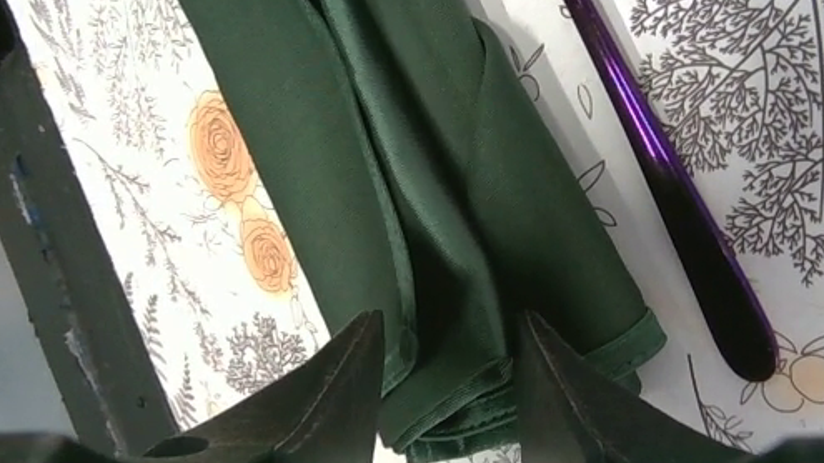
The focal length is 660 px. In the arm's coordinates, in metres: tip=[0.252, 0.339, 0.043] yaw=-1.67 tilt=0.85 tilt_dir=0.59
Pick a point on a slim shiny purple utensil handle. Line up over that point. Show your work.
Slim shiny purple utensil handle: pixel (736, 317)
Spot straight below the gripper: (457, 321)
Offset right in the picture: about 0.057 m
Offset up in the picture: about 0.008 m
Picture right, in the arm's axes = (cos(yaw), sin(yaw)) = (cos(-1.67), sin(-1.67)) = (-0.099, -0.995)
Picture up, in the arm's axes = (-sin(yaw), cos(yaw)) = (0.995, -0.099)
Move = offset right * picture right + offset up * picture up = 0.057 * (-0.099, -0.995) + 0.008 * (0.995, -0.099) = (0.002, -0.058) m
New position = tip + move = (0.252, 0.339) + (0.002, -0.058) = (0.254, 0.281) m
Length of the move = sqrt(0.002^2 + (-0.058)^2) = 0.058 m
Lined up to begin with (within 0.02 m)? 0.058 >= 0.02, so no
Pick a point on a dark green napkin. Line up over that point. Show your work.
Dark green napkin: pixel (431, 205)
Spot straight below the gripper: (457, 321)
Offset right in the picture: about -0.006 m
Offset up in the picture: about 0.027 m
Picture right, in the arm's axes = (cos(yaw), sin(yaw)) = (cos(-1.67), sin(-1.67)) = (-0.099, -0.995)
Picture up, in the arm's axes = (-sin(yaw), cos(yaw)) = (0.995, -0.099)
Move = offset right * picture right + offset up * picture up = -0.006 * (-0.099, -0.995) + 0.027 * (0.995, -0.099) = (0.027, 0.003) m
New position = tip + move = (0.252, 0.339) + (0.027, 0.003) = (0.279, 0.342) m
Length of the move = sqrt(0.027^2 + 0.003^2) = 0.027 m
Lined up to begin with (within 0.02 m)? 0.027 >= 0.02, so no
